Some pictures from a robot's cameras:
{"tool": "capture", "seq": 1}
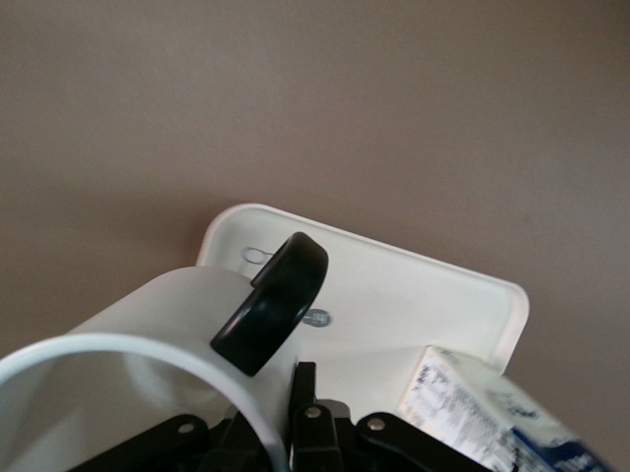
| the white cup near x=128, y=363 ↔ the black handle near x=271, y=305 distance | 112mm |
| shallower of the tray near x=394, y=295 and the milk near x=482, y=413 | the milk |
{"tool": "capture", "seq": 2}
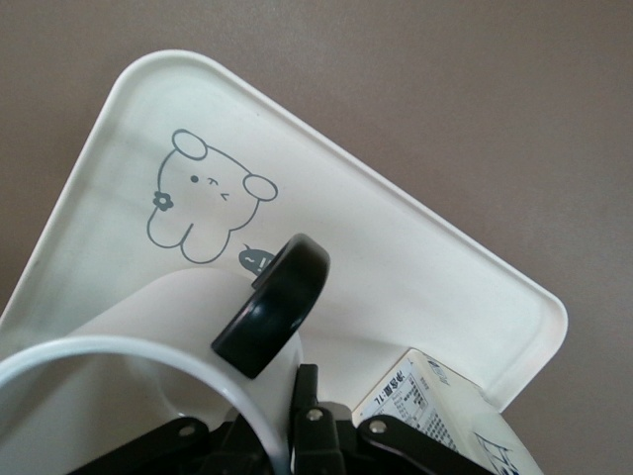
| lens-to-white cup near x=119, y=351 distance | 99mm |
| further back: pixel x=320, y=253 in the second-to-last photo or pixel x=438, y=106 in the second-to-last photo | pixel x=438, y=106 in the second-to-last photo |
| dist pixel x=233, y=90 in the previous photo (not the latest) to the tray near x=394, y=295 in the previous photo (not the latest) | 213mm |
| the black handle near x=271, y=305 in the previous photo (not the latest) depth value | 103mm |
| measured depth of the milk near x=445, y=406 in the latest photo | 217mm |
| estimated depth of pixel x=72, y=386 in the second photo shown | 148mm |
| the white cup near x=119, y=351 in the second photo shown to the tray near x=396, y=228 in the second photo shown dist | 167mm |
